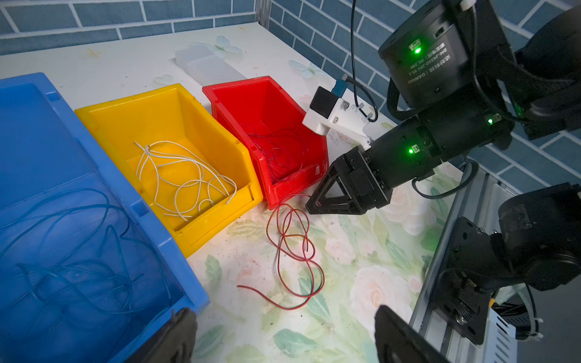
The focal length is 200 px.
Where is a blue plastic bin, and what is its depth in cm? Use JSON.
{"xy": [95, 271], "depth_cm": 20.6}
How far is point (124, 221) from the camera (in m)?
0.24
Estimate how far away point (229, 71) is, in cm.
40.8
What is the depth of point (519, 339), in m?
0.29
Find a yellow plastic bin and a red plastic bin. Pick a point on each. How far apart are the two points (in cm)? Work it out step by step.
Yellow plastic bin: pixel (158, 115), depth ≈ 26.8 cm
Red plastic bin: pixel (257, 111), depth ≈ 35.5 cm
Difference in the image plane ≈ 12.4 cm
Depth difference = 35.5 − 26.8 = 8.7 cm
Straight-line distance = √(difference in the image plane² + depth difference²) = √(12.4² + 8.7²) = 15.1 cm
